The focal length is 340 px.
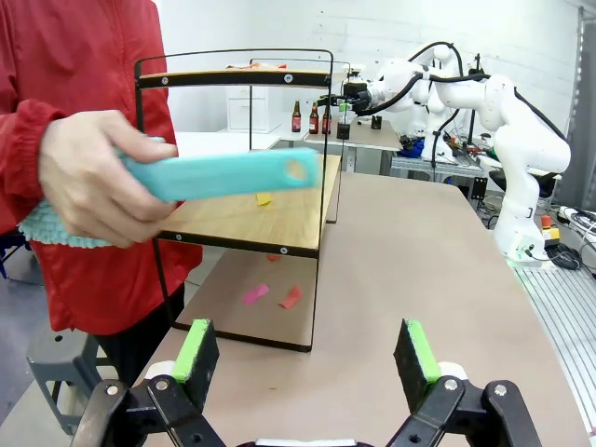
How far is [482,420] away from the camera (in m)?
0.084

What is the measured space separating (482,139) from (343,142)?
4.317 ft

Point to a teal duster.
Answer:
(224, 176)

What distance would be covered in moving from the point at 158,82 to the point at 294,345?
0.359 metres

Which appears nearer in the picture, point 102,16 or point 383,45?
point 102,16

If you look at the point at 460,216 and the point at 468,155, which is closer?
the point at 460,216

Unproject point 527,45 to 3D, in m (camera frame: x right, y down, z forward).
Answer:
(2.277, -1.865, 2.504)

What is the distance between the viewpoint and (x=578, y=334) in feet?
1.997

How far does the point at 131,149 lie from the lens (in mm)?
217

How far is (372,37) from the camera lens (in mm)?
2750

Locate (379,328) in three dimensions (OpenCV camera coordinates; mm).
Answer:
(113, 145, 476)

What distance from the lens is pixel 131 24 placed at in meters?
0.450

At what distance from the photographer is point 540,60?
8.353 ft

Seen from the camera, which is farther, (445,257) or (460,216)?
(460,216)

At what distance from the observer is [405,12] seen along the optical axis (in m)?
2.592

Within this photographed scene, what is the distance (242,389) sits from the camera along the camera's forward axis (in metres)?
0.370

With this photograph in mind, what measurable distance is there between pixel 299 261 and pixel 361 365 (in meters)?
0.261

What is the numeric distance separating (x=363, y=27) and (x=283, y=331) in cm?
308.4
